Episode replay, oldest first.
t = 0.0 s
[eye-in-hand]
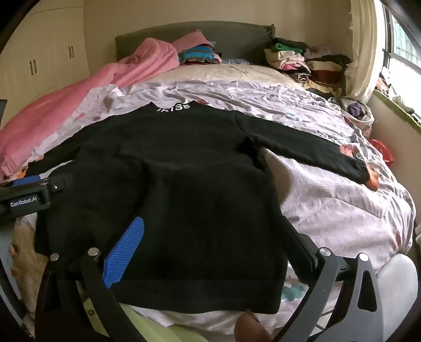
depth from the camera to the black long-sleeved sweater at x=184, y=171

23.5 centimetres

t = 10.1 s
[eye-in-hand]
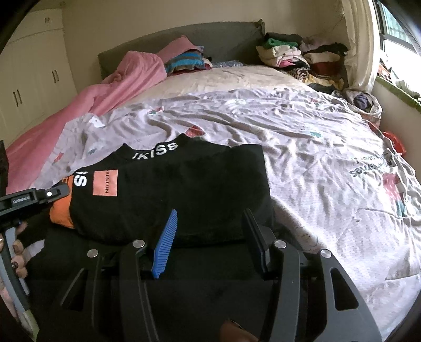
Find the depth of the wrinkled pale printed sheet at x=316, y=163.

24.3 centimetres

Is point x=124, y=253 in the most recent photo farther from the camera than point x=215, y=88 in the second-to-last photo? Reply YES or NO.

NO

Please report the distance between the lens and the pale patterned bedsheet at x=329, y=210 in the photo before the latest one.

19.0 centimetres

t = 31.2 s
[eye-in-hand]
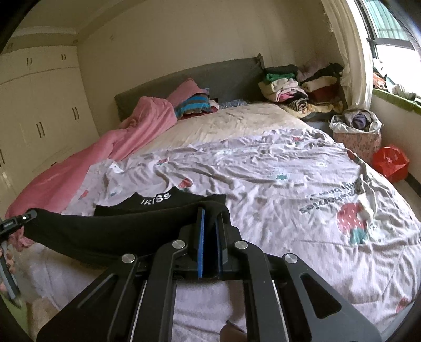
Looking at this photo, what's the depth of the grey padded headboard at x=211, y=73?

177.8 centimetres

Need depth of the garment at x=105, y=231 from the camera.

15.8 centimetres

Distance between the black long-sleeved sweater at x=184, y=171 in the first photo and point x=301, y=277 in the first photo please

20.1 centimetres

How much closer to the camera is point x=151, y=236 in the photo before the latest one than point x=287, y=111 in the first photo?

37.8 centimetres

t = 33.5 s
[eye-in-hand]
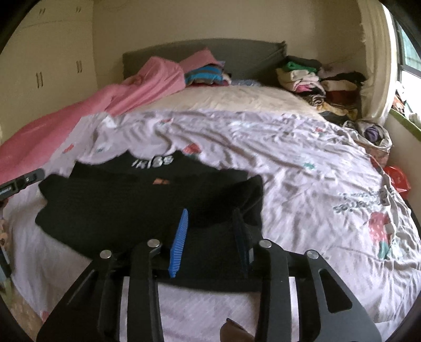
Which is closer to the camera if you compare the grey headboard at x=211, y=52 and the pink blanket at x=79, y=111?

The pink blanket

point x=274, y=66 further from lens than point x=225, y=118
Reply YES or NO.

YES

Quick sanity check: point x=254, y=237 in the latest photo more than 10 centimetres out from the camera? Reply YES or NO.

NO

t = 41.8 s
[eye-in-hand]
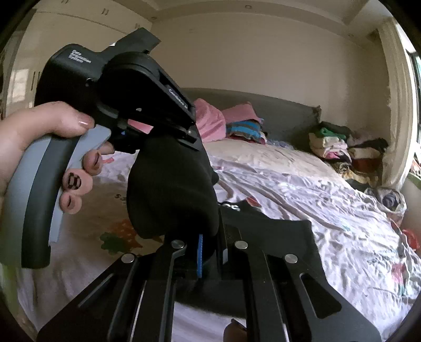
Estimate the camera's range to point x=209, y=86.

213.7 centimetres

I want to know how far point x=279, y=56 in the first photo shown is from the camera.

123.8 centimetres

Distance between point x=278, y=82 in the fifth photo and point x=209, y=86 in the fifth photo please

100.4 centimetres

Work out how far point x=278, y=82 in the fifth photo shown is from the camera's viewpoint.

185.4 centimetres

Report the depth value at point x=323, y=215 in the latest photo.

36.1 centimetres

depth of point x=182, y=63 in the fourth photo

147.5 centimetres

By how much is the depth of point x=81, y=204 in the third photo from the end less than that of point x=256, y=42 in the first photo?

92.0 centimetres

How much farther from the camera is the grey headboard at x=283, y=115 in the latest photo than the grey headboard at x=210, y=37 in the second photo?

41.9 centimetres

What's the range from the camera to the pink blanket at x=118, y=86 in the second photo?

79.8 centimetres

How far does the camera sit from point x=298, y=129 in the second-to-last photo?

48.9 centimetres

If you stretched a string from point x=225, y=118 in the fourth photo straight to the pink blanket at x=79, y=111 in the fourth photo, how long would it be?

72.0 centimetres

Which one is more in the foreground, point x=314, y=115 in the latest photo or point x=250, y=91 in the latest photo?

Point x=314, y=115 in the latest photo

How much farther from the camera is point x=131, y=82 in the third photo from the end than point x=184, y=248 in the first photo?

183.8 centimetres

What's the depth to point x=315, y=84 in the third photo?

121.5 centimetres

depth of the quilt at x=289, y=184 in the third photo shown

38.0 centimetres

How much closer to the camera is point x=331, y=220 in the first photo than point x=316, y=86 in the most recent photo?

150.8 centimetres

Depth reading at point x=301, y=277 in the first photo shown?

6.1 centimetres

